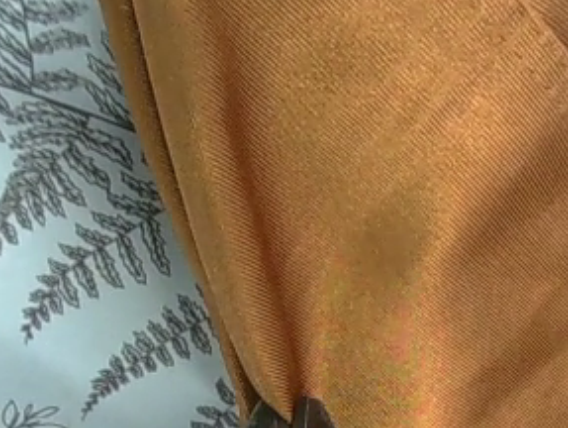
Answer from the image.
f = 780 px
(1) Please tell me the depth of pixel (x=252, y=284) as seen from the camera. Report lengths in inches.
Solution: Roughly 5.2 inches.
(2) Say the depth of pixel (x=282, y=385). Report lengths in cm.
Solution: I'd say 13.5 centimetres.
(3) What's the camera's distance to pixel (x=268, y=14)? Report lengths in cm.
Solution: 13.0 centimetres from the camera.
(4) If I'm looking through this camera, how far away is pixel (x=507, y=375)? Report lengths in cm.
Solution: 15.6 centimetres from the camera.
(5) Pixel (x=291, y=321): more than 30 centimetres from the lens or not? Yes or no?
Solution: No.
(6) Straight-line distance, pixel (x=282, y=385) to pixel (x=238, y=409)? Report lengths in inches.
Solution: Roughly 0.7 inches.
